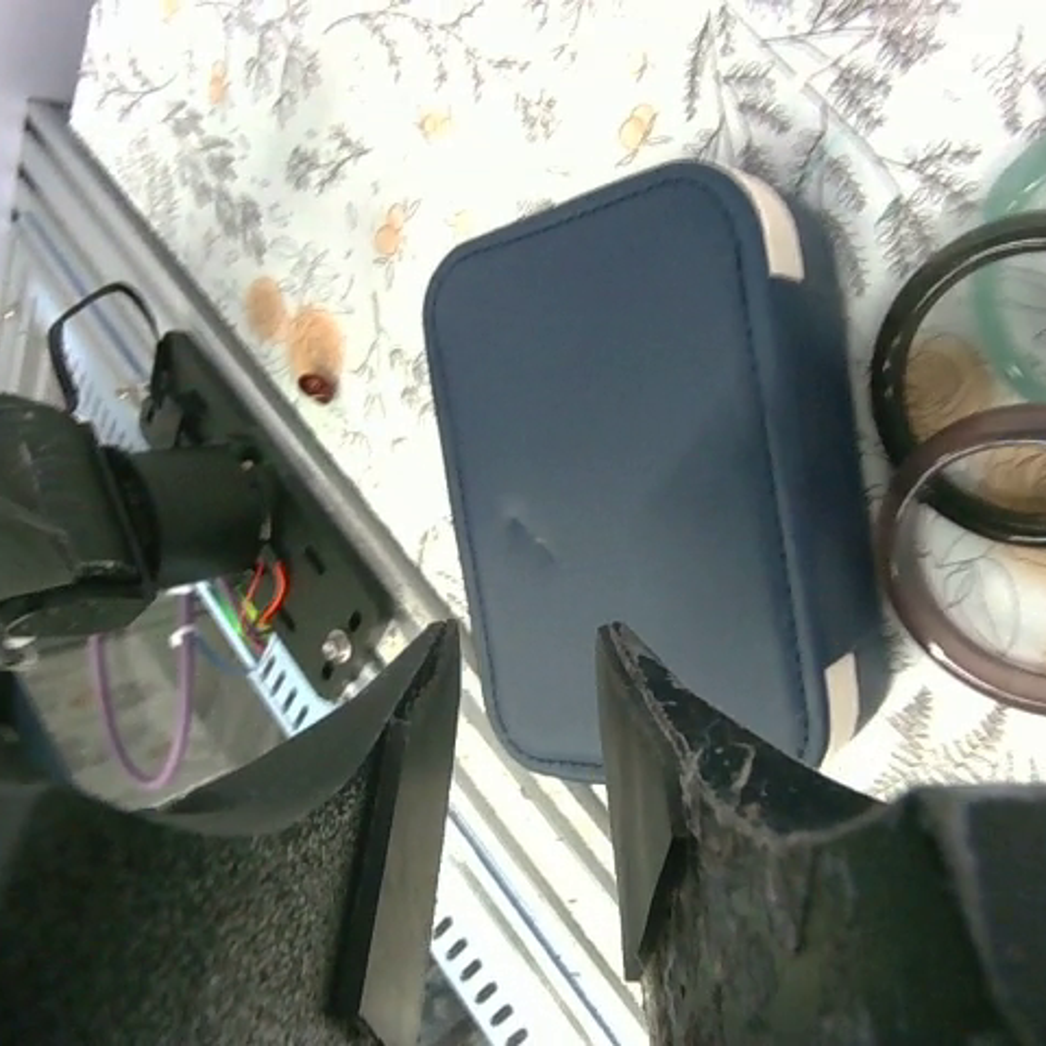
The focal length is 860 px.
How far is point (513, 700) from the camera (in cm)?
25.5
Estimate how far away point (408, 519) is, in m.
0.353
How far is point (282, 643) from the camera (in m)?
0.409
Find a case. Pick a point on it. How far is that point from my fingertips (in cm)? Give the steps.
Where the fingertips would meet: pixel (528, 639), depth ~ 14.9 cm
Case: pixel (639, 338), depth ~ 21.1 cm
Ahead = object depth - fingertip depth = 21.1 - 14.9 = 6.2 cm
Right of the fingertips ~ 2.7 cm
Down from the fingertips ~ -6.7 cm
Total distance = sqrt(ahead**2 + right**2 + down**2) = sqrt(6.2**2 + 2.7**2 + (-6.7)**2) = 9.5 cm
